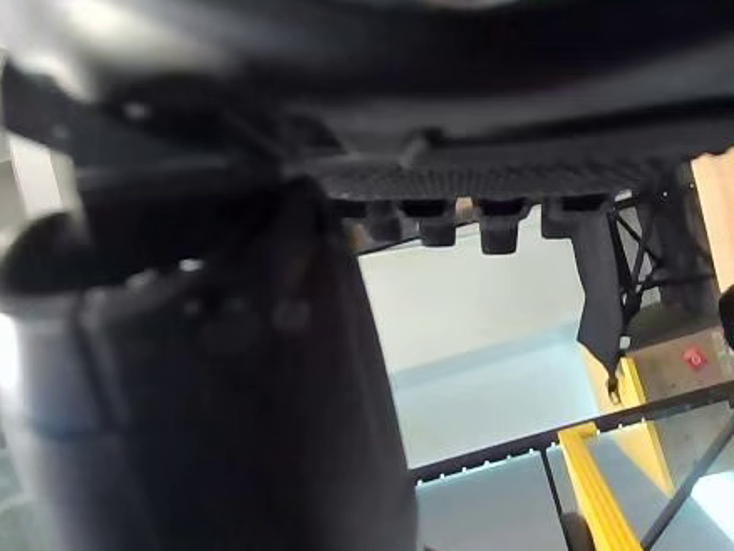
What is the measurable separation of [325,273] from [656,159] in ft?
0.16

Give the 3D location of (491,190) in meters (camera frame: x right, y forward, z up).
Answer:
(0.020, 0.079, 0.014)

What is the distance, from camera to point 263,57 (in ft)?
0.19

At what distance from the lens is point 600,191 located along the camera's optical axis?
8.2 centimetres

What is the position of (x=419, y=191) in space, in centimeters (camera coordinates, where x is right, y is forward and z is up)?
(0.9, 8.1, 1.3)

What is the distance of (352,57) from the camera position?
57mm

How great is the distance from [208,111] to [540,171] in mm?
45

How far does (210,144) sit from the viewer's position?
6.3cm

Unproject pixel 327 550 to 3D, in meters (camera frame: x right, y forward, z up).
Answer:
(-0.005, 0.065, -0.035)

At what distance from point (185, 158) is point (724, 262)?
58.1cm

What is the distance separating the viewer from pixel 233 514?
2.45 inches

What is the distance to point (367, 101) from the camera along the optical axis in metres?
0.06

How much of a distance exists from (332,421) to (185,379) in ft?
0.06

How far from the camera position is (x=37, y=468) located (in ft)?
0.21

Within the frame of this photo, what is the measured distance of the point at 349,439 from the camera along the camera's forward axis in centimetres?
6.7

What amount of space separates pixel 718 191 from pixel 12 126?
0.57m

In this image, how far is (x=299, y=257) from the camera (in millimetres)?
64

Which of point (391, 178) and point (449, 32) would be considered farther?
point (391, 178)

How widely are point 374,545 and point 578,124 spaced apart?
0.206ft
